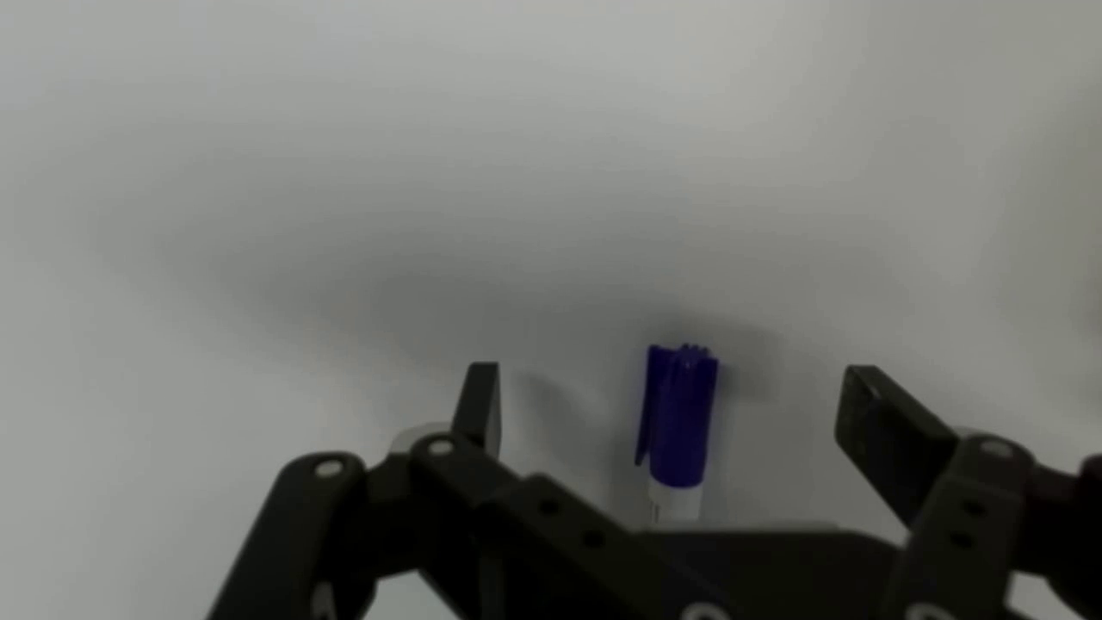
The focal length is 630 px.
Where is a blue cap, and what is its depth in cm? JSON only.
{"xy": [683, 368], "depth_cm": 16.5}
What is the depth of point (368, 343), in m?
0.181
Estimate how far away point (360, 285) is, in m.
0.176
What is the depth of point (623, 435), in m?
0.183
